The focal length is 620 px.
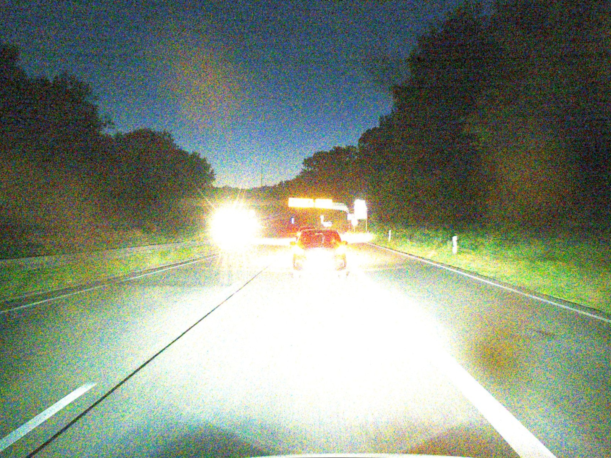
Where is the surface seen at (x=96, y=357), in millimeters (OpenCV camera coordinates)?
(-2463, 1447, 7396)

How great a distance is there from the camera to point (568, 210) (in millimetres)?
24228

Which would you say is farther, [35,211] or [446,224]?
[35,211]

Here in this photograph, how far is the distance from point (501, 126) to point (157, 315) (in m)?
17.8

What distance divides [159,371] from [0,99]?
52160 millimetres

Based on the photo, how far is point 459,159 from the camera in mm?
37230

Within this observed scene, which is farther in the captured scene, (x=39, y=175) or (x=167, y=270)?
(x=39, y=175)

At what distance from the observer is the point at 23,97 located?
5464 cm

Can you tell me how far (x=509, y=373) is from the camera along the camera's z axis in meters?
6.46

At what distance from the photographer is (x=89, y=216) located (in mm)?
63811

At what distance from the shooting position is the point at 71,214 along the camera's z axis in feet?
212

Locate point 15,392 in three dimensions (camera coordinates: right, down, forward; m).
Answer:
(-2.71, 1.47, 5.93)

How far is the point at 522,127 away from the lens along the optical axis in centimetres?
2207

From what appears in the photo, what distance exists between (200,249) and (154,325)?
26.5 m

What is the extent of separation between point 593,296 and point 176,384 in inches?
397

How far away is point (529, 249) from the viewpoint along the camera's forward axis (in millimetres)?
23095

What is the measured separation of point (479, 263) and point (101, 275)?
13060 millimetres

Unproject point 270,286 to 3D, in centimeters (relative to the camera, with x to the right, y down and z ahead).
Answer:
(-92, 147, 1654)

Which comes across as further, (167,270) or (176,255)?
(176,255)

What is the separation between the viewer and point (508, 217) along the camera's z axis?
91.5 feet

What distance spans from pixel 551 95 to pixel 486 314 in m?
12.2

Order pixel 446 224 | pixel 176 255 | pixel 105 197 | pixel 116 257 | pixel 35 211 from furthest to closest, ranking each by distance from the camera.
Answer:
pixel 105 197 → pixel 35 211 → pixel 446 224 → pixel 176 255 → pixel 116 257

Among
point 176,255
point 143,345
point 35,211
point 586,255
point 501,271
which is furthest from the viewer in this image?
point 35,211
